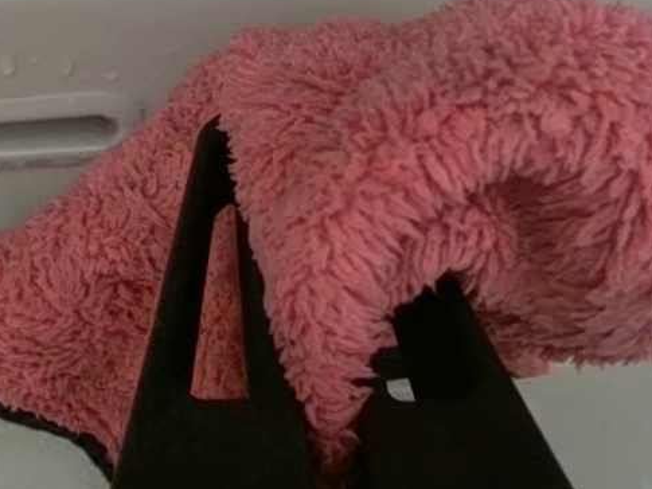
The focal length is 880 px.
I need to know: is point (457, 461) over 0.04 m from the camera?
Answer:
yes
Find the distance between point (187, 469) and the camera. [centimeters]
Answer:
7.6
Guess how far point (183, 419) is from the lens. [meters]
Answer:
0.080
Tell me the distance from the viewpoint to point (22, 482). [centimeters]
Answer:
21.8
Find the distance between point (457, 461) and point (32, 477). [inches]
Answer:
6.7
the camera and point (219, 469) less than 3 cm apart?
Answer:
no
